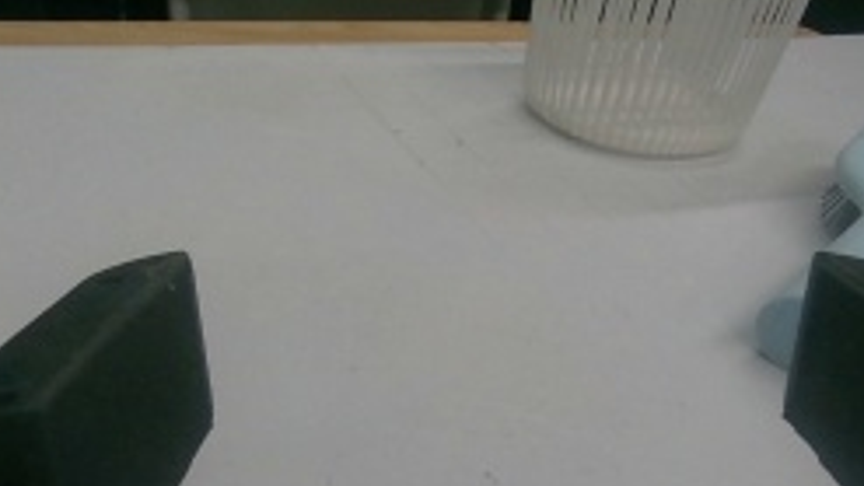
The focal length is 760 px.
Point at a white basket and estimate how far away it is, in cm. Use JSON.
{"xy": [669, 5], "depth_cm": 32.8}
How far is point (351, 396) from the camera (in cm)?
21.6
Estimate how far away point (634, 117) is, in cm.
36.3
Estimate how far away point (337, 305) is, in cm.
24.8
